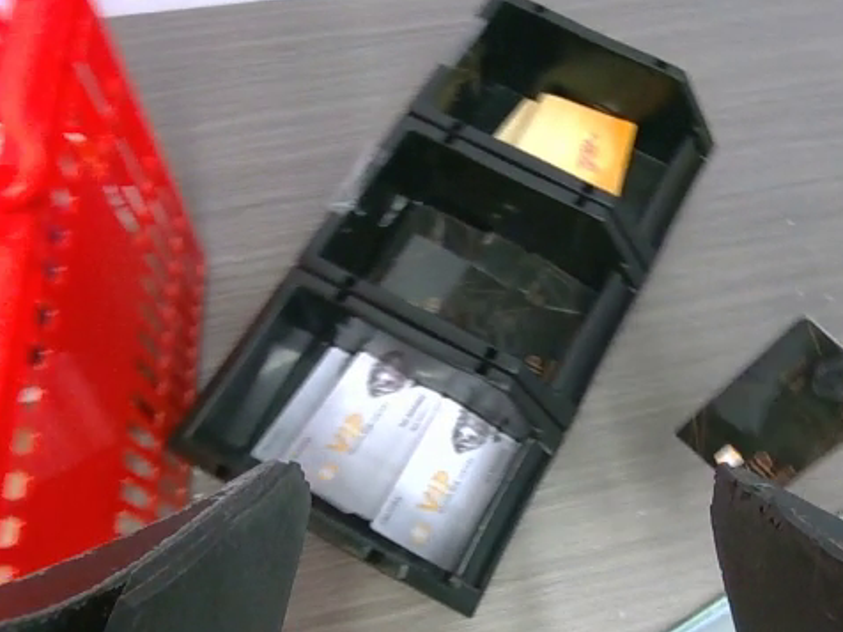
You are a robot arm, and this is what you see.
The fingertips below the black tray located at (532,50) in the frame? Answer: yes
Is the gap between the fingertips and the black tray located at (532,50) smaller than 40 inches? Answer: yes
